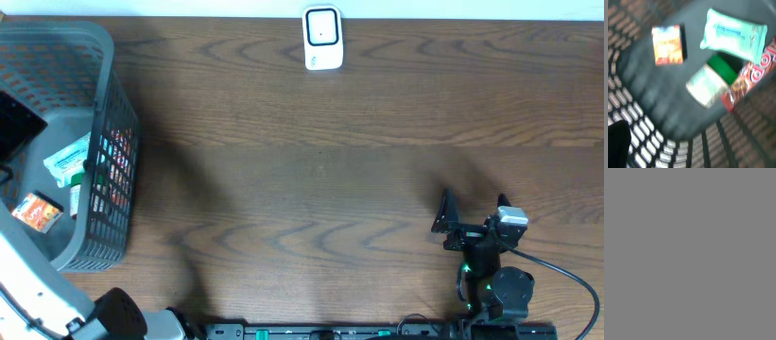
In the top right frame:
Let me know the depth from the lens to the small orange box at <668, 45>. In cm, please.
37 cm
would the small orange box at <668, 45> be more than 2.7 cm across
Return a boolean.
true
